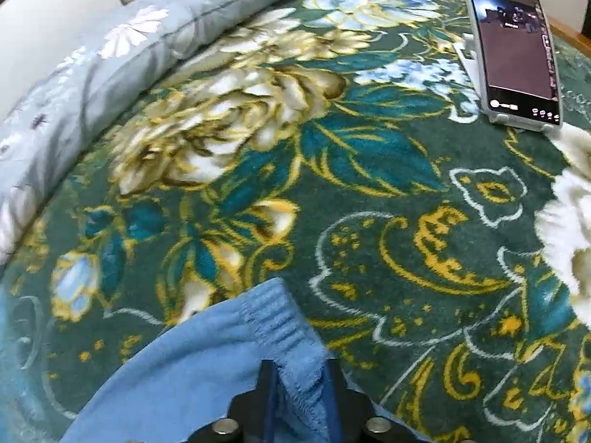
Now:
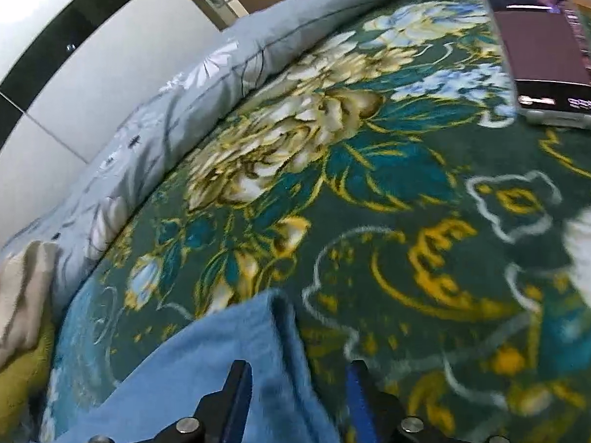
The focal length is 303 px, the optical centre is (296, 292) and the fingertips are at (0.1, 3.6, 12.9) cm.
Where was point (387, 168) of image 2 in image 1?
[370, 152]
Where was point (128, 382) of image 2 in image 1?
[98, 405]
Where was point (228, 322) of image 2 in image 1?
[232, 320]
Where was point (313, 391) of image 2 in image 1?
[353, 381]
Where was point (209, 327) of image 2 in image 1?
[206, 326]
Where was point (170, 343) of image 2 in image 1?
[148, 351]
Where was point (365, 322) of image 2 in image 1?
[389, 307]
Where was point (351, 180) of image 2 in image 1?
[333, 162]
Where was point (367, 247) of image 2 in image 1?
[371, 232]
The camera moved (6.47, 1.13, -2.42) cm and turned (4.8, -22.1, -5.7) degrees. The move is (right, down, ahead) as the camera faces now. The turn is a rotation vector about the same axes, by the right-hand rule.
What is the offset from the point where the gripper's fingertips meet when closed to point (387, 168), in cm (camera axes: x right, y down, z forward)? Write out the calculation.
Same point in image 1: (370, 152)
Lens distortion: large, but it mostly cancels out here
With the camera's turn undone = (370, 152) rotated by (-4.8, 22.1, 5.7) degrees = (525, 173)
Shift in x = 525 − 387 = 138 px
Pixels from centre = 525 − 296 = 229 px
Depth = (focal length × move right − pixels from centre × move ahead) ÷ shift = (303 × 6.47 − 229 × (-2.42)) ÷ 138 = (1960.41 − (-554.18)) ÷ 138 = 2514.59 ÷ 138 = 18.2 cm
Right of the camera ≈ 6.0 cm
Down from the camera ≈ -8.2 cm
Offset = (right, down, depth) − fingertips = (6.0, -8.2, 18.2) − (0.1, 3.6, 12.9) = (5.9, -11.8, 5.3) cm
Between the fingers? no
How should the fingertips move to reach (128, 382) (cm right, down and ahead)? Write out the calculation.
Same point in image 1: (98, 405)
Lens distortion: too large to triangulate
Depth by eye ≈ 22.1 cm
Right of the camera ≈ -14.3 cm
Down from the camera ≈ 7.7 cm
Offset = (right, down, depth) − fingertips = (-14.3, 7.7, 22.1) − (0.1, 3.6, 12.9) = (-14.4, 4.1, 9.2) cm
Between the fingers? no
